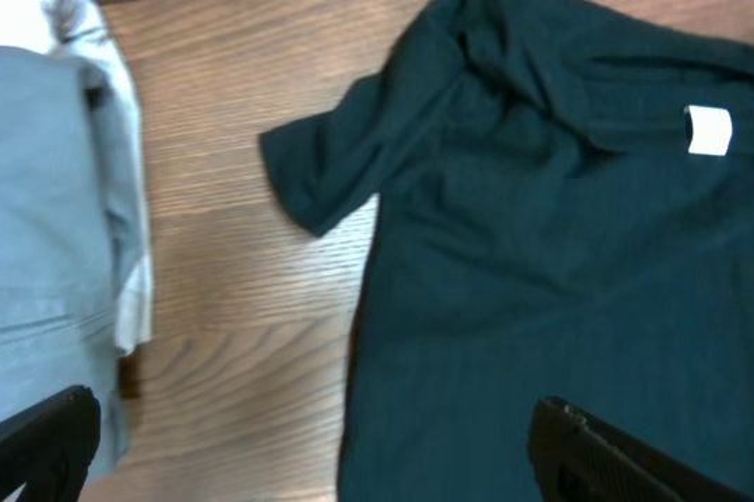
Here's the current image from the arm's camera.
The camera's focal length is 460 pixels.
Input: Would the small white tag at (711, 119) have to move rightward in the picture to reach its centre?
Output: No.
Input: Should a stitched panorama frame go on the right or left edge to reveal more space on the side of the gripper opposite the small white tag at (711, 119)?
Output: Left.
